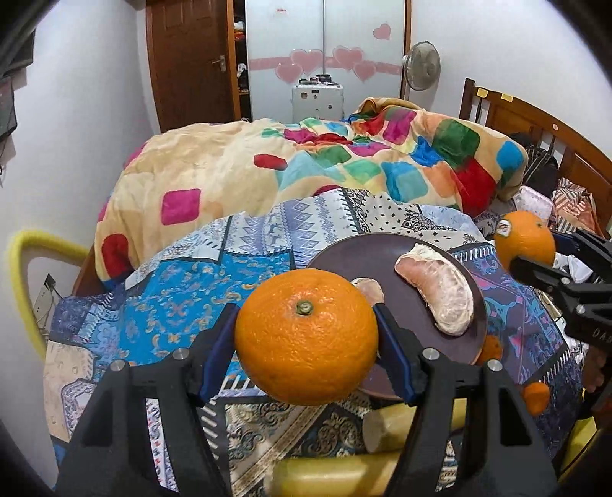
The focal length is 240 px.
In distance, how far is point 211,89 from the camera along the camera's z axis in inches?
72.08

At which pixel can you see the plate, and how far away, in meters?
(344, 252), 0.264 meters

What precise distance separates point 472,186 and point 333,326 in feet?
2.06

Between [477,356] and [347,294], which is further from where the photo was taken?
[477,356]

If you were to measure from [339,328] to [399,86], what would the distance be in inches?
91.61

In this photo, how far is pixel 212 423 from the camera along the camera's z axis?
0.14 metres

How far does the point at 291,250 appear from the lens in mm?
380

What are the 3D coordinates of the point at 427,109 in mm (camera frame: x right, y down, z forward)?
(1017, -1157, 1555)

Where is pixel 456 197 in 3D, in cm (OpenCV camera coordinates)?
(37.2, -12.3, 48.9)

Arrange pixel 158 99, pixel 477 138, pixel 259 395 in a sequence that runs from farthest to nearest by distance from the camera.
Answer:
1. pixel 158 99
2. pixel 477 138
3. pixel 259 395

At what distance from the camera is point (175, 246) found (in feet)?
1.18

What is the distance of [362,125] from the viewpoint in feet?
3.02

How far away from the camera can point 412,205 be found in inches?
18.36

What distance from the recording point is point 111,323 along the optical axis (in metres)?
0.32

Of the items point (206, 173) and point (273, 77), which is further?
point (273, 77)

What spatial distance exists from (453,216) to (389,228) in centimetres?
22.7

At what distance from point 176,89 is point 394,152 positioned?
2.35 metres

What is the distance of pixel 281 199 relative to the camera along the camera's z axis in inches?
16.11
